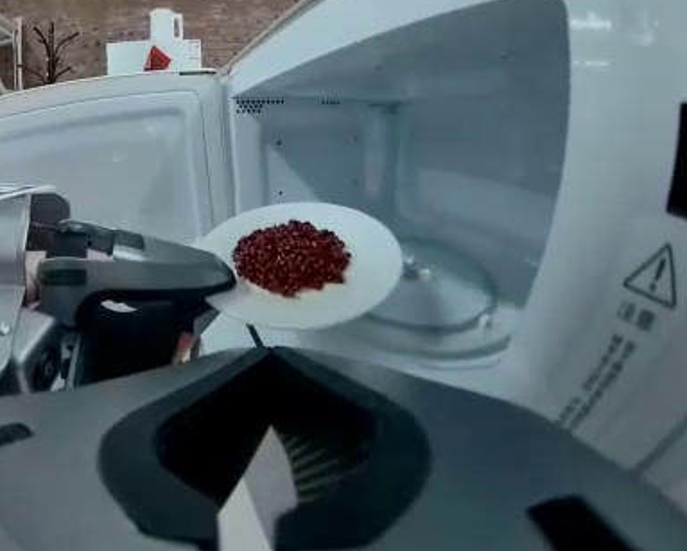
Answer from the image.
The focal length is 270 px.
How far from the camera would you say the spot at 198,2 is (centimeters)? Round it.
125 centimeters
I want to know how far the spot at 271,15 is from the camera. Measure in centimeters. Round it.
163 centimeters
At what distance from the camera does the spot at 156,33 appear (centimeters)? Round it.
90 centimeters
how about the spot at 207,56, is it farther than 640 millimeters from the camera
yes
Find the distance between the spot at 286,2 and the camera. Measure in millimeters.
1636 millimeters
